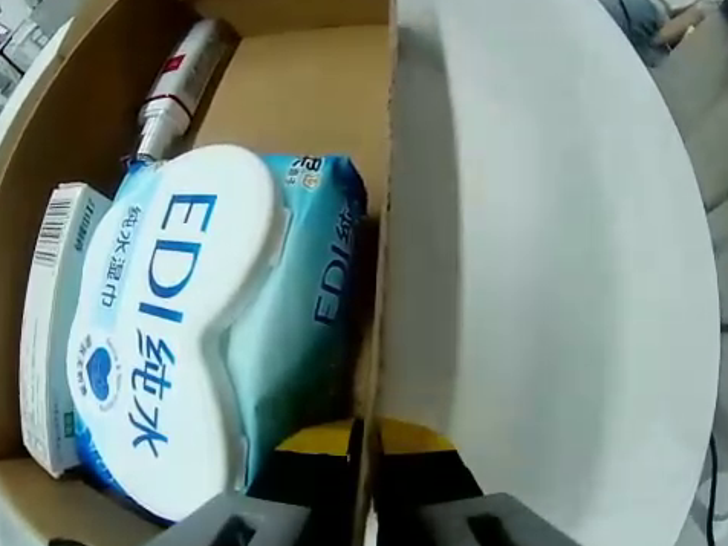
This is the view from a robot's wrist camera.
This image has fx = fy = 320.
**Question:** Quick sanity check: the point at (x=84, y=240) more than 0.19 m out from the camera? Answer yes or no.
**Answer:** No

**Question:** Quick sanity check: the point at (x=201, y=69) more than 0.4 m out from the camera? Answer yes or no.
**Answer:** No

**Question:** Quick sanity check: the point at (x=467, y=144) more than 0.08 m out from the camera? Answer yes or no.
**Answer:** Yes

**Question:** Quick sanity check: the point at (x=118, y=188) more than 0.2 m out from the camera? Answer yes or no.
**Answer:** No

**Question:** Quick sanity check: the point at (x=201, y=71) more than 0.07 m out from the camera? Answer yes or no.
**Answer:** Yes

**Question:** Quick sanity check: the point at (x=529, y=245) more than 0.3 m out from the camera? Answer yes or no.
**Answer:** No

